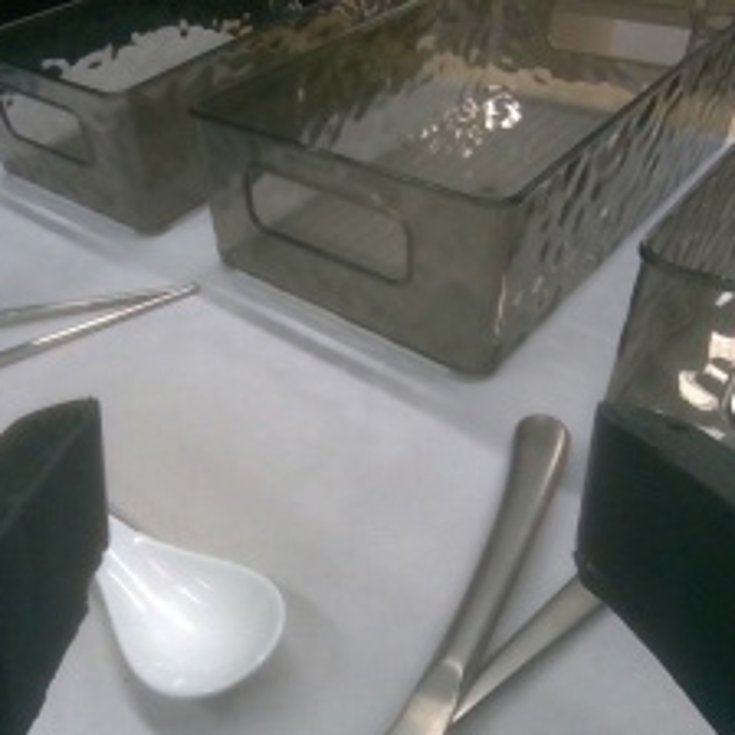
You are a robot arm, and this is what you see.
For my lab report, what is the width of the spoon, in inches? 1.6
